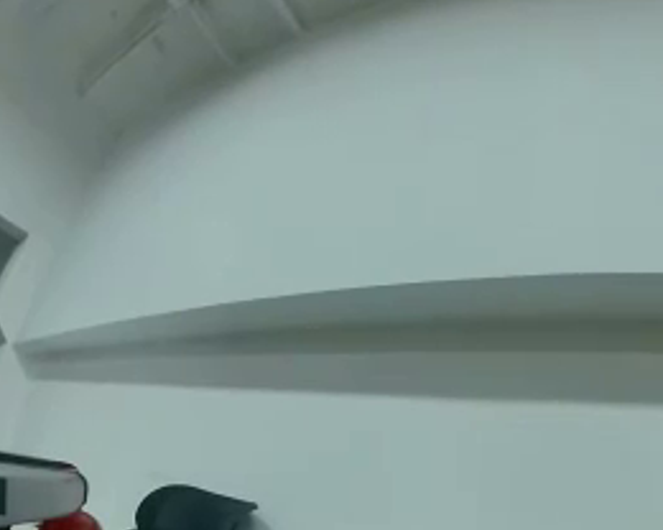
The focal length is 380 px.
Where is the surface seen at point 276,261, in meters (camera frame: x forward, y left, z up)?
(0.913, 0.123, 0.010)

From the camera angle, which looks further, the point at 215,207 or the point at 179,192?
the point at 179,192

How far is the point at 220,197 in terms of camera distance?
129.6 cm

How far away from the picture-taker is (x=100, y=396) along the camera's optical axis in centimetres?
140.9

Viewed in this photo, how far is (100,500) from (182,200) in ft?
3.491

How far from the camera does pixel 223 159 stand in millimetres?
1490

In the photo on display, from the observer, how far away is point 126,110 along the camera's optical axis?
2.907 metres

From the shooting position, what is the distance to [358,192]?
2.981 feet

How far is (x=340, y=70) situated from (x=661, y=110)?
1.094 m

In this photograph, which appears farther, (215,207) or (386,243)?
(215,207)

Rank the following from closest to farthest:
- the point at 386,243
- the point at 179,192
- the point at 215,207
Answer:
the point at 386,243
the point at 215,207
the point at 179,192

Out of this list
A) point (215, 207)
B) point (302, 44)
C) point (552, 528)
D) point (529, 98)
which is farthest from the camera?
point (302, 44)

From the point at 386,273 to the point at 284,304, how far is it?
26.1cm

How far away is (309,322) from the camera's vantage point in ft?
3.001

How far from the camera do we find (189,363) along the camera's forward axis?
45.93 inches

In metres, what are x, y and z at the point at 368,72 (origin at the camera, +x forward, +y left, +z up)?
(1.322, -0.099, 0.650)

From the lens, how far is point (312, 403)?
0.830 meters

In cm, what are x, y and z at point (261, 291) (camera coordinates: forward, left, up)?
(87.7, 15.4, -5.6)

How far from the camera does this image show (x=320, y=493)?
692mm

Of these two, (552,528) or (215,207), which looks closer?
(552,528)

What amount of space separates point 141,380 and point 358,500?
0.950 metres

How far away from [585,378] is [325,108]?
1.117m

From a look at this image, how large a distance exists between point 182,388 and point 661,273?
3.954ft
